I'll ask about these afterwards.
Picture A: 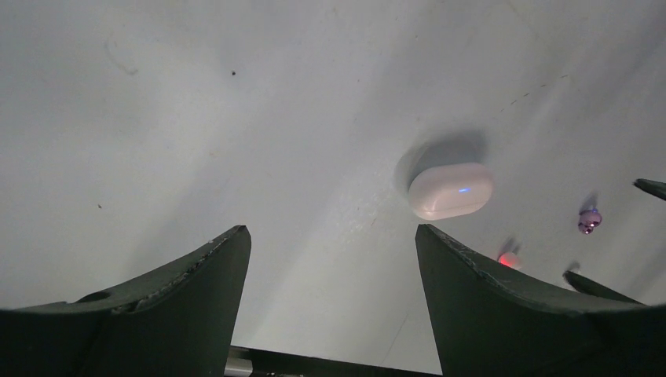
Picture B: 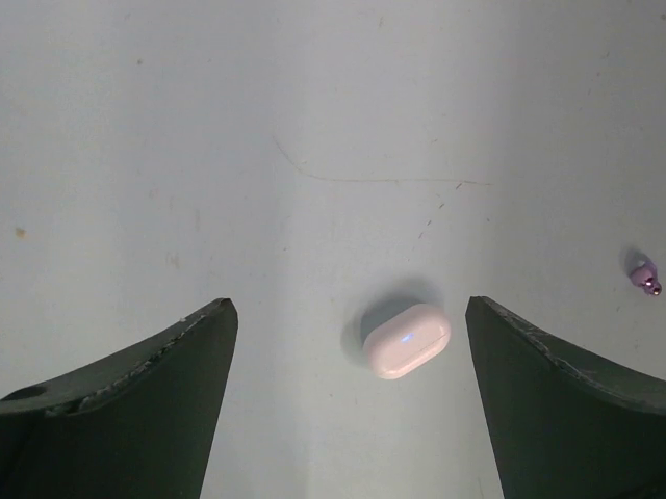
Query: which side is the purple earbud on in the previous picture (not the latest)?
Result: right
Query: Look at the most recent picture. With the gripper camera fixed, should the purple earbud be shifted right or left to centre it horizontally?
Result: left
